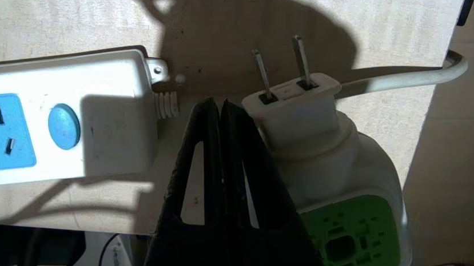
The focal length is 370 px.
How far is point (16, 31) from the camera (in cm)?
17.6
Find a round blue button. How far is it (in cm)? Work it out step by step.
Location: (63, 117)
Edge pixels: (58, 104), (69, 148)
Apparent span = √((69 − 58)² + (148 − 104)²) = 45 px
True span ≈ 2.1 cm
Depth = focal length × true span ÷ apparent span = 370 × 2.1 ÷ 45 = 17.3 cm
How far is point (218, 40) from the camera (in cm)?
17.9
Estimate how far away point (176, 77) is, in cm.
18.5
